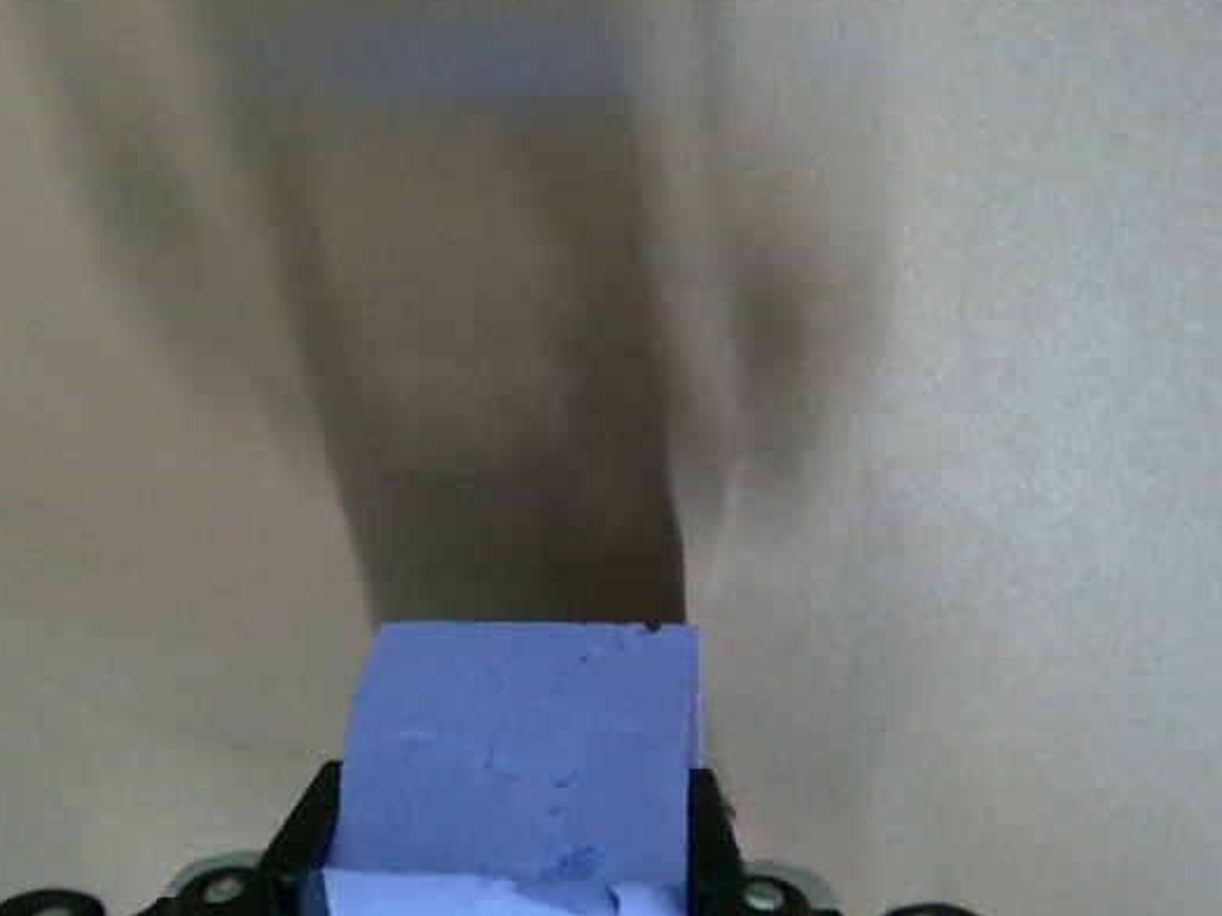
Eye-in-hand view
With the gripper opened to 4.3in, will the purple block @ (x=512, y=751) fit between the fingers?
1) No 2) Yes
2)
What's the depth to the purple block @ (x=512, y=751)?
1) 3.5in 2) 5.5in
2)
